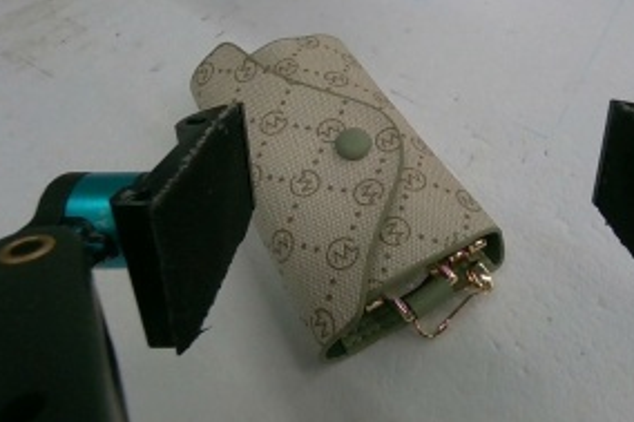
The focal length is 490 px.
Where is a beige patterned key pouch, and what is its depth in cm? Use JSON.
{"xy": [380, 237], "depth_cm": 12.4}
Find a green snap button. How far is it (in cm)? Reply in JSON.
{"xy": [356, 141], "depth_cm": 13.3}
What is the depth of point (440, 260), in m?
0.13
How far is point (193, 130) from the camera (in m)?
0.09
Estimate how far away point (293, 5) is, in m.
0.23
